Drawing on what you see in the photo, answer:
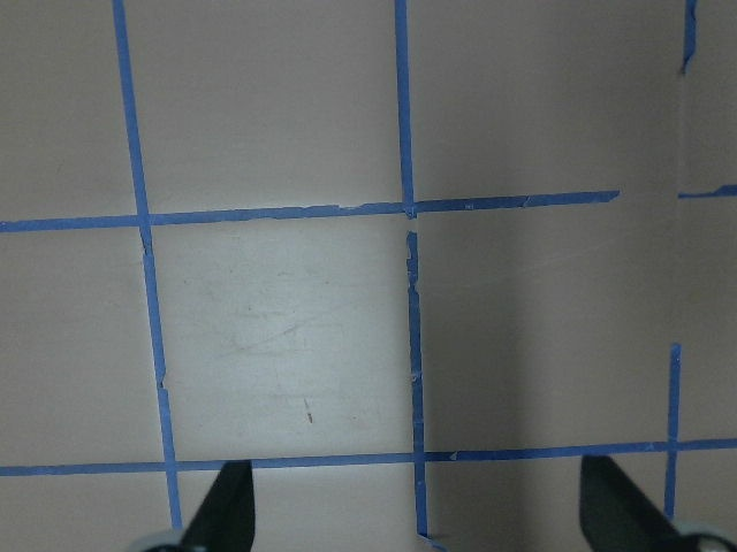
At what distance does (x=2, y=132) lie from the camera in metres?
0.474

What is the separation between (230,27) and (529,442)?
0.464m

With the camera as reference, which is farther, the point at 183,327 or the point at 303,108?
the point at 183,327

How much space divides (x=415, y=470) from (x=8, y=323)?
1.347ft

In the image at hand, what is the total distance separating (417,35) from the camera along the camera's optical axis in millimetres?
456

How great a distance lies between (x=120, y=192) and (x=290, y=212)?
0.507 ft

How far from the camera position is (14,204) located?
48.4 centimetres

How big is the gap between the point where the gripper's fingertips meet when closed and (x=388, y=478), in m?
0.385

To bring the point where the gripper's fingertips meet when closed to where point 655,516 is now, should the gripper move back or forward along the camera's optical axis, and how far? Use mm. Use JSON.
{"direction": "back", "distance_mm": 48}

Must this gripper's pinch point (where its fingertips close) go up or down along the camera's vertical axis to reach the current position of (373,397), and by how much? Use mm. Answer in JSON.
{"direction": "down", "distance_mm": 56}

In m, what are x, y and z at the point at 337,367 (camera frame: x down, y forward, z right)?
(0.084, 0.503, -0.032)

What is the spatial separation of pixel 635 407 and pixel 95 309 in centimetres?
51.6

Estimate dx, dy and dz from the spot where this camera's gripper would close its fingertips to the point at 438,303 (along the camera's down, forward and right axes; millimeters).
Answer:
(-35, 332, 49)

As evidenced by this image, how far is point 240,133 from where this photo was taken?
0.471 m

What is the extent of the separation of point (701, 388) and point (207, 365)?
0.465 meters

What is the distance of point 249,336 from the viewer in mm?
500

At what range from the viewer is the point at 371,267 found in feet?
1.600

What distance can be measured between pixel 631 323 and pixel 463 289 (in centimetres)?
15.9

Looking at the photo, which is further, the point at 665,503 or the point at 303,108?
the point at 665,503

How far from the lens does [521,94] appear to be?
18.19 inches

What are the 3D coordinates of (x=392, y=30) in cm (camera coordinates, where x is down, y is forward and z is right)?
(-21.2, 45.5, 1.7)

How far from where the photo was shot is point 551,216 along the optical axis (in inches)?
18.82

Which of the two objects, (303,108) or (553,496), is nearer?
(303,108)

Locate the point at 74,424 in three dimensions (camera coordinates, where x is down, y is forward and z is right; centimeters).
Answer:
(14.2, 51.6, -28.8)

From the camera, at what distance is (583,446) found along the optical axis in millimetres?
511
